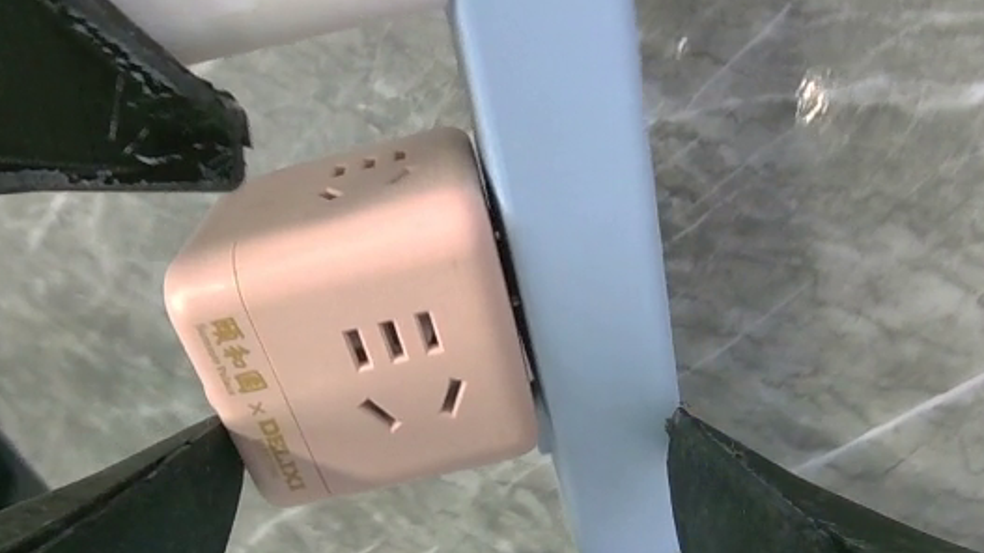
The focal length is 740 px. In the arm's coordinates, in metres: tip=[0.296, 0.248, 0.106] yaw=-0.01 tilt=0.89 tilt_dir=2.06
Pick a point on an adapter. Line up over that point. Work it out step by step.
Adapter: at (337, 296)
Spot straight below the gripper: (451, 431)
Gap right in the picture ≈ -0.001 m
Gap up in the picture ≈ 0.029 m
Picture right, in the arm's axes = (cos(yaw), sin(yaw)) = (cos(-0.01), sin(-0.01)) = (1.000, -0.010)
Picture up, in the arm's axes = (-sin(yaw), cos(yaw)) = (0.010, 1.000)
Move = gap right × picture right + gap up × picture up = -0.001 × (1.000, -0.010) + 0.029 × (0.010, 1.000) = (-0.001, 0.029) m
Target = tip + move = (0.296, 0.248) + (-0.001, 0.029) = (0.295, 0.277) m
Length of the move = √((-0.001)² + 0.029²) = 0.029 m
Lined up before moving (within 0.02 m)? 0.029 ≥ 0.02, so no
